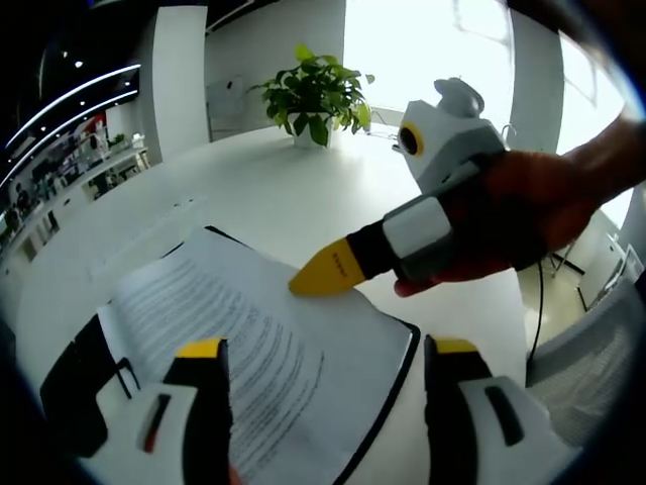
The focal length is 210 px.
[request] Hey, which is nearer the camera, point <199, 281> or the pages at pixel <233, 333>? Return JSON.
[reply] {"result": "pages at pixel <233, 333>"}
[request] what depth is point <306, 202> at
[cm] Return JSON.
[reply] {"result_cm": 36}
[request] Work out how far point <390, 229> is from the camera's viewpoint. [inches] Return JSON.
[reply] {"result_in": 4}
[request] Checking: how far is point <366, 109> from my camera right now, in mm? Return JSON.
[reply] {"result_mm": 639}
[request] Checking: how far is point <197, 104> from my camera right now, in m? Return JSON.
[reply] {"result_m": 1.90}
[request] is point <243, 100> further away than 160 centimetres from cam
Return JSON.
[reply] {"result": true}
